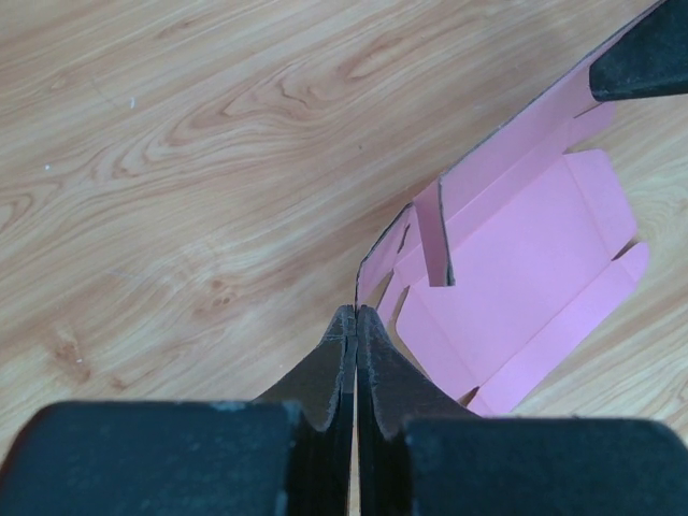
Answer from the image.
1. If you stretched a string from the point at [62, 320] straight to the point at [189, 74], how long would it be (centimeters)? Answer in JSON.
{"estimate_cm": 16.9}
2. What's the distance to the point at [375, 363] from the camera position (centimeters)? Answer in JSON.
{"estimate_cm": 9.7}
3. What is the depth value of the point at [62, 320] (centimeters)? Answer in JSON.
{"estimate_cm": 27.2}
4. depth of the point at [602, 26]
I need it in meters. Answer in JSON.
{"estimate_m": 0.319}
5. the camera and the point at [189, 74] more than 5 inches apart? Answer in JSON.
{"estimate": true}
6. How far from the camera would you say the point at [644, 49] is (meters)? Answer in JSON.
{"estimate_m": 0.139}
